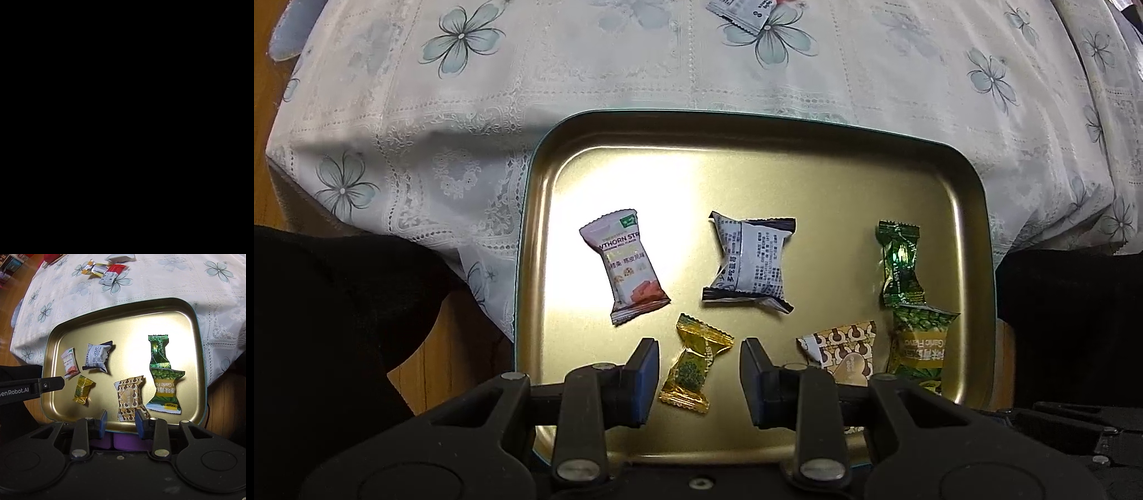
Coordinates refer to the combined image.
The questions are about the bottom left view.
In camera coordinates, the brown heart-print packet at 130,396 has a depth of 216 millimetres.
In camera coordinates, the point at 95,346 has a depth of 248 millimetres.
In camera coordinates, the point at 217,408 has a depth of 428 millimetres.
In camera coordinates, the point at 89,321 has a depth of 276 millimetres.
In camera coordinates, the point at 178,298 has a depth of 185 millimetres.
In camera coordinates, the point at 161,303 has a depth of 208 millimetres.
